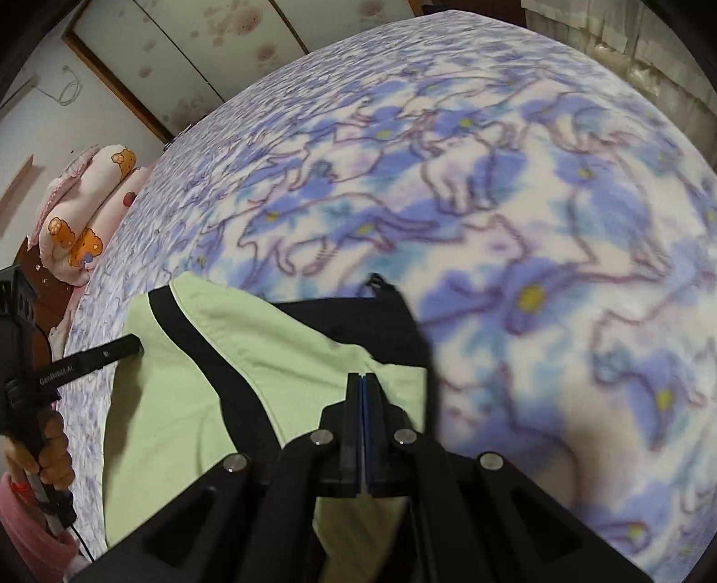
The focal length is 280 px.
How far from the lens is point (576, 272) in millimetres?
106

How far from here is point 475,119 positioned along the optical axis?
191 mm

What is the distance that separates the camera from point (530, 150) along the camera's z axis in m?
0.15

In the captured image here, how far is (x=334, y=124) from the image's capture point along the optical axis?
0.919ft

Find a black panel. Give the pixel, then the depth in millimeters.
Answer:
[382,322], 135 millimeters

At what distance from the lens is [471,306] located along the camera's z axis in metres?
0.12

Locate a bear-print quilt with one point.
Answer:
(87, 222)

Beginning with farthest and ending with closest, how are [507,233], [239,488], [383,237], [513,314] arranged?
[383,237] > [507,233] > [513,314] > [239,488]

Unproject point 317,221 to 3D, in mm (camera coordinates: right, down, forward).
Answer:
(-31, -53, 204)

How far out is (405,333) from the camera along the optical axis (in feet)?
0.42

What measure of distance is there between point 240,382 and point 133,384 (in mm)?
150

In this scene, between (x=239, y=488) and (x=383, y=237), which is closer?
(x=239, y=488)

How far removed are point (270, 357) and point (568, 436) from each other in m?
0.15

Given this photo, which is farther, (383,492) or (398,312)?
(398,312)

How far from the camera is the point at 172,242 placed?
1.093 feet

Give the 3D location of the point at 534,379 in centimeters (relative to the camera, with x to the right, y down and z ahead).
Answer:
(7.5, 3.6, 9.6)

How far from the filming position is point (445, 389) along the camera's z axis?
11.2 centimetres

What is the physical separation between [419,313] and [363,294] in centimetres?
3.5

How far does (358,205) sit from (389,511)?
0.19 meters
